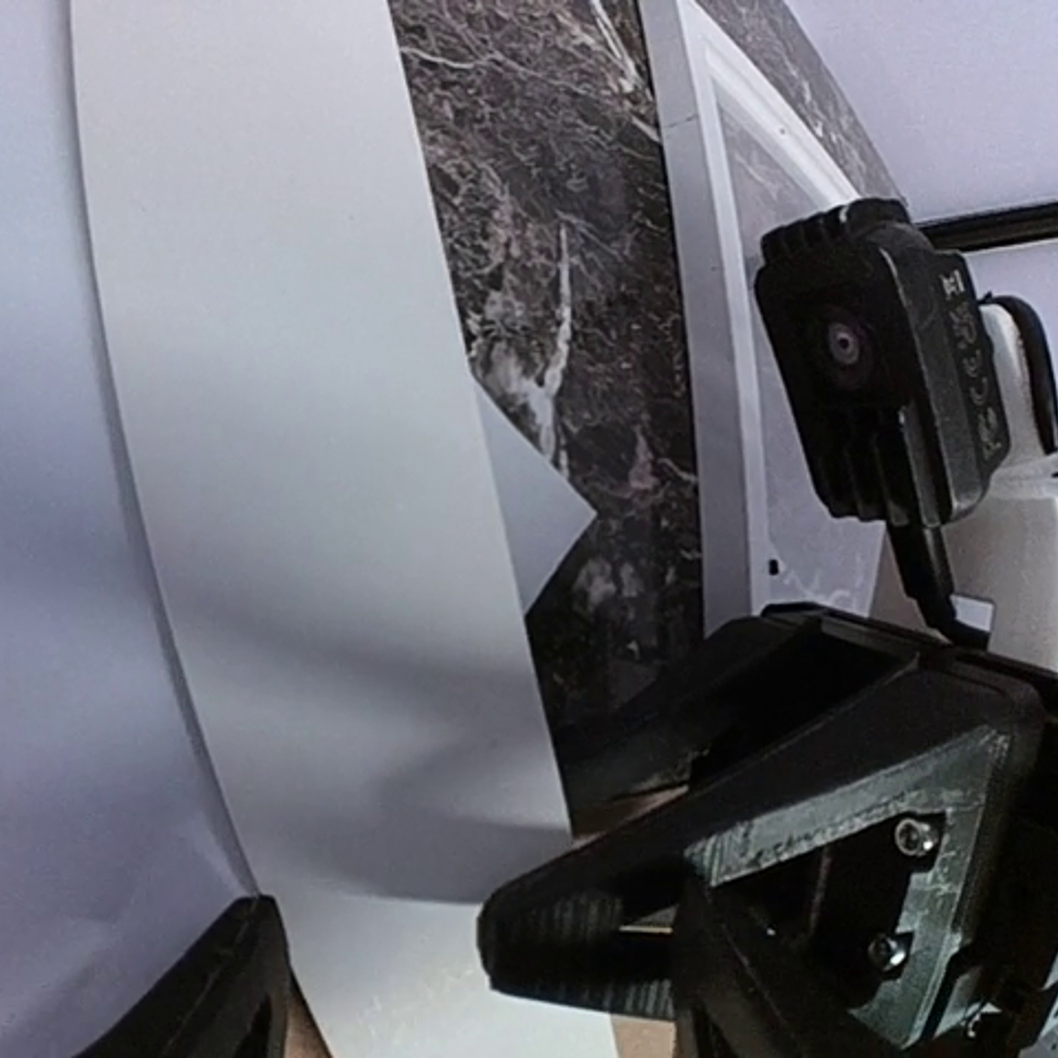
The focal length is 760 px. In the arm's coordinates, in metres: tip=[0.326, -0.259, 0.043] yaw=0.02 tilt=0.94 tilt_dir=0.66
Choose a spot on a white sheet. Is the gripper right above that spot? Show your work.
White sheet: at (309, 452)
Spot straight below the gripper: (482, 932)
Error right in the image ≈ -0.008 m
Error up in the image ≈ 0.067 m
Image right, in the arm's axes = (cos(yaw), sin(yaw)) = (cos(0.02), sin(0.02)) = (1.000, 0.020)
Image up, in the arm's axes = (-sin(yaw), cos(yaw)) = (-0.020, 1.000)
Move = error right · image right + error up · image up = -0.008 · (1.000, 0.020) + 0.067 · (-0.020, 1.000) = (-0.009, 0.067) m
New position = tip + move = (0.326, -0.259) + (-0.009, 0.067) = (0.317, -0.192) m
Length of the move = √((-0.009)² + 0.067²) = 0.068 m
Lined up (within 0.02 m)? 0.068 ≥ 0.02, so no
